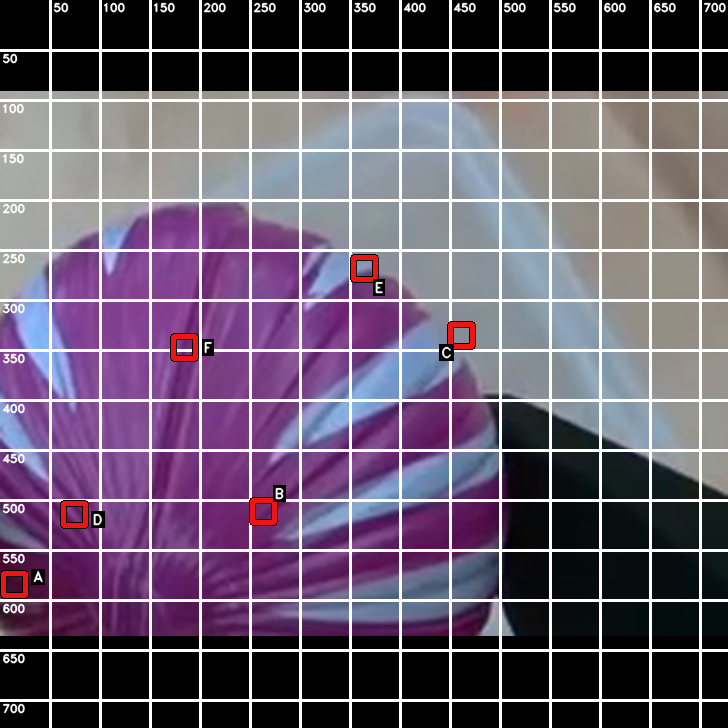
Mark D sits 8 cm from the camera.
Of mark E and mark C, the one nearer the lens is mark E.
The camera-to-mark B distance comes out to 8 cm.
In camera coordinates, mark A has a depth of 9 cm.
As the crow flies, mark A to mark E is 4 cm.
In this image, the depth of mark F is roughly 9 cm.
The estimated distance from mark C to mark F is 22 cm.
